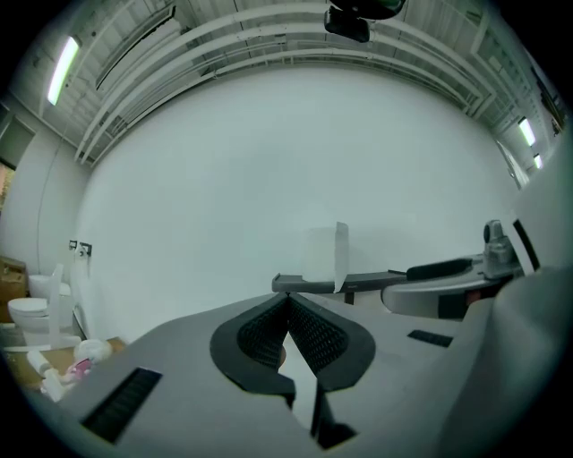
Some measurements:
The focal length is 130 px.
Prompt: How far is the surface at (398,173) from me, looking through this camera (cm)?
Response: 36.3 cm

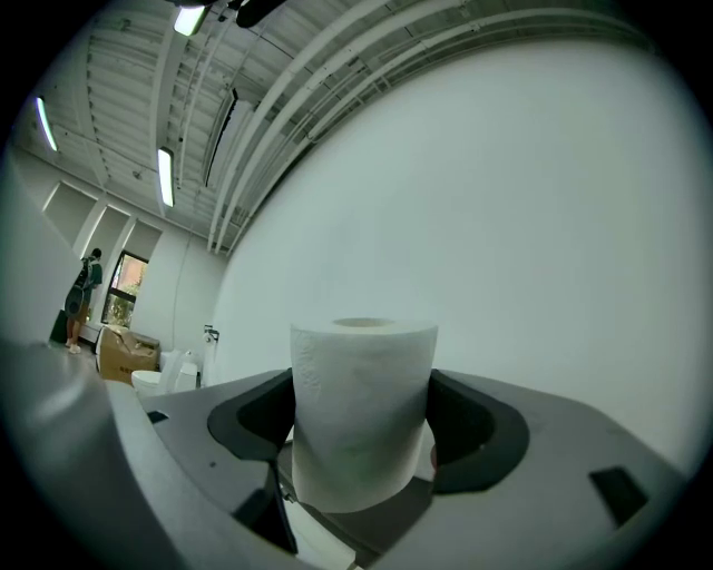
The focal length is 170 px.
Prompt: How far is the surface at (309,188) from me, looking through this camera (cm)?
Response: 67.3 cm

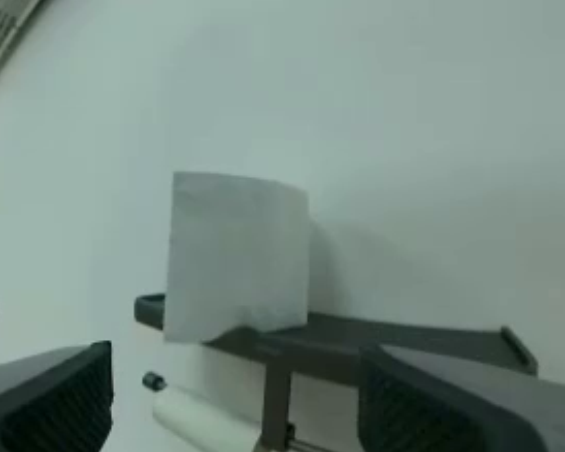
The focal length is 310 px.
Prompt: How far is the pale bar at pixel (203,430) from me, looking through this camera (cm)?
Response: 23.4 cm

